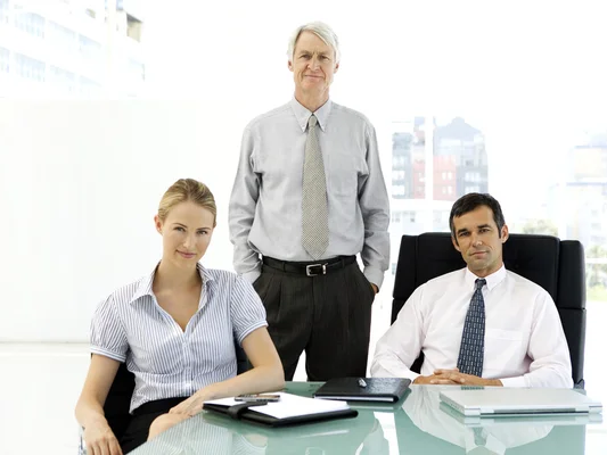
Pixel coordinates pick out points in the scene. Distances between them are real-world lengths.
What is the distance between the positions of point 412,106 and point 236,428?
21.4 ft

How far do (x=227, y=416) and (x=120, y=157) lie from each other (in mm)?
5867

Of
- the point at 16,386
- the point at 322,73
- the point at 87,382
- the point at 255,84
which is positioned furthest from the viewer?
the point at 255,84

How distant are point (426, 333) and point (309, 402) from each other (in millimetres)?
972

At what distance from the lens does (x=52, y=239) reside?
726 centimetres

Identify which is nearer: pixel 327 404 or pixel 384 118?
pixel 327 404

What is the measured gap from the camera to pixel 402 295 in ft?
8.75

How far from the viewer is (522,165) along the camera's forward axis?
8092mm

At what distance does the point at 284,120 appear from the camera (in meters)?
2.95

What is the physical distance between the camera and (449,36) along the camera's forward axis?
7584 millimetres

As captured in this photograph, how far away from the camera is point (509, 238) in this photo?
8.58 ft

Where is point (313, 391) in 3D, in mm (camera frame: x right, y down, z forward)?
(24, 383, 1871)

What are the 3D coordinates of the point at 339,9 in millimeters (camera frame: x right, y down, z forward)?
(321, -1921, 7085)

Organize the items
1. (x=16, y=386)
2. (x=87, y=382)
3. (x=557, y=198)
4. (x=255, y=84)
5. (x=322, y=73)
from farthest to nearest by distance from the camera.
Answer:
(x=557, y=198) → (x=255, y=84) → (x=16, y=386) → (x=322, y=73) → (x=87, y=382)

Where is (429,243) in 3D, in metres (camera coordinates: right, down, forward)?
(0.42, 0.05, 2.67)

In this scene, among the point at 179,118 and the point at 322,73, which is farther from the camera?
the point at 179,118

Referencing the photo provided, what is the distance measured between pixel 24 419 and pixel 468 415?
332cm

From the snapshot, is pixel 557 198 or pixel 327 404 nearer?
pixel 327 404

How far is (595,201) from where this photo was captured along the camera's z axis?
27.5 ft

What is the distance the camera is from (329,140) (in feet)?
9.58

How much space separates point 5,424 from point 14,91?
4254mm

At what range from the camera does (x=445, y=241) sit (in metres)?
2.67

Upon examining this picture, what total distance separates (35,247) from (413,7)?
4076 millimetres
